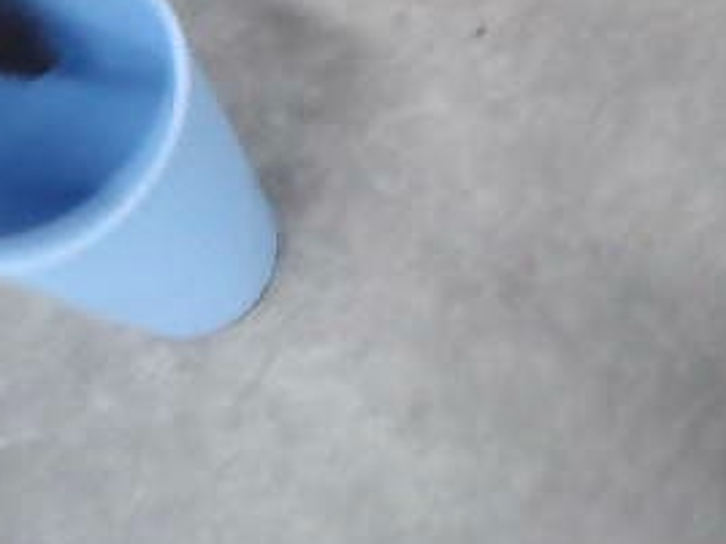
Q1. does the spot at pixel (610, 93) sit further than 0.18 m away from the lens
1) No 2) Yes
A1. 2)

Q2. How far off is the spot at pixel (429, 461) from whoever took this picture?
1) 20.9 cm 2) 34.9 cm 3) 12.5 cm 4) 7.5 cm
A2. 2)

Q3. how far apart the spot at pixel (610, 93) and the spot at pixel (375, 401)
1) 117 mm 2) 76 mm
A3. 1)

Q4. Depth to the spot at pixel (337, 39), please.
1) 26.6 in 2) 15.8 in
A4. 2)

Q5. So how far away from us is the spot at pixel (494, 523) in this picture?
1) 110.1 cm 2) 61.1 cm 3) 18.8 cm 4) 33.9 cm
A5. 4)

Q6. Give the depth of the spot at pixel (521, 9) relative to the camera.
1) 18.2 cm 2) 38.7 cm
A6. 2)

